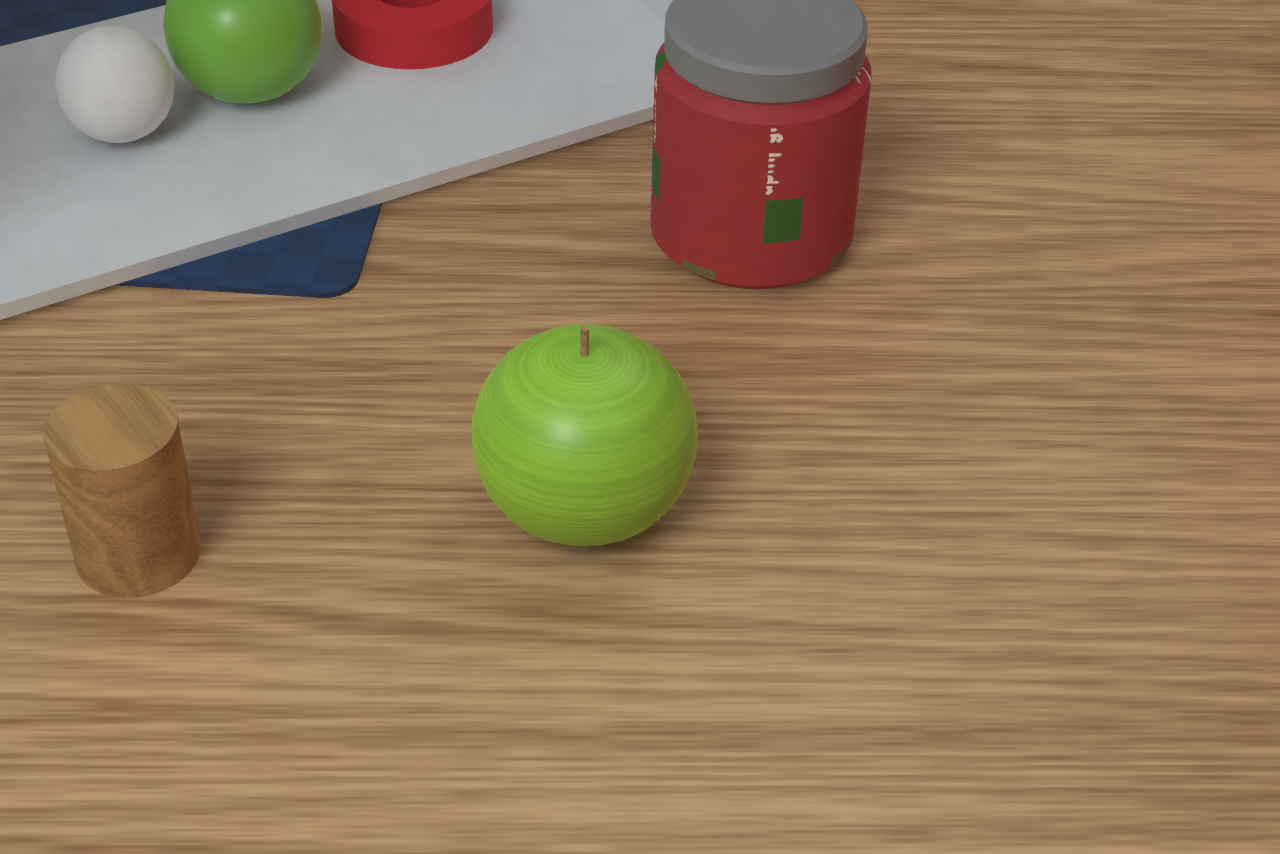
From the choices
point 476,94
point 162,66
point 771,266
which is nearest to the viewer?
point 771,266

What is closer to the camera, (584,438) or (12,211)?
(584,438)

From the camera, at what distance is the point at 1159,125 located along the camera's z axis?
2.653 feet

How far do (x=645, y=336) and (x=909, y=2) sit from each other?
0.279 metres

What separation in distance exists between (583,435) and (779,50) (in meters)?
0.175

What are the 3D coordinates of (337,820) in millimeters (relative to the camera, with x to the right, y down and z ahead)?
(-84, 110, 530)

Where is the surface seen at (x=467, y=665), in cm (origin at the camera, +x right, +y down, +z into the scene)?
(-5.2, 7.2, 57.4)

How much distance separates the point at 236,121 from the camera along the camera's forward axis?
2.562ft

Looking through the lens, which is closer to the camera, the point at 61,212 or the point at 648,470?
the point at 648,470

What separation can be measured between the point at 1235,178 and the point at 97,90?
0.456 metres

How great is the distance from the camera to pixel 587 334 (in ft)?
1.889

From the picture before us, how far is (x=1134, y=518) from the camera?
628mm

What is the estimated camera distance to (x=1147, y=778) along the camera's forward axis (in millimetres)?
547

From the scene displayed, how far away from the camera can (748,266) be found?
70.3 cm

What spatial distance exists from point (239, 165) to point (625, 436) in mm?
265

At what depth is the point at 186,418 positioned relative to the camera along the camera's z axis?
0.656m

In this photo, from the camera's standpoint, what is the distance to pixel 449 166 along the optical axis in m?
0.759
